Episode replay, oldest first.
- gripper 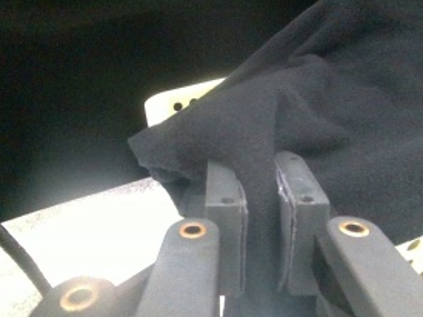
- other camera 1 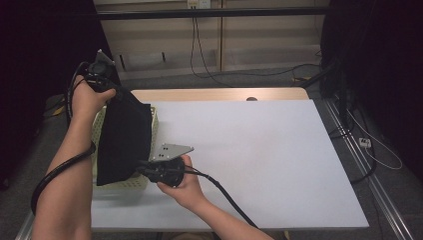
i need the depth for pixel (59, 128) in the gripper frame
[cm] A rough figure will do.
105
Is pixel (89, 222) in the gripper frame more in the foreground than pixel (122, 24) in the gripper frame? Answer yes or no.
No
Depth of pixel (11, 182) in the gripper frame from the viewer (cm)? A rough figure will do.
114
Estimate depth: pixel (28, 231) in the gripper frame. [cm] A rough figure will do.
130
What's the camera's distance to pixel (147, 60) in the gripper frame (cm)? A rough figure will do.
99
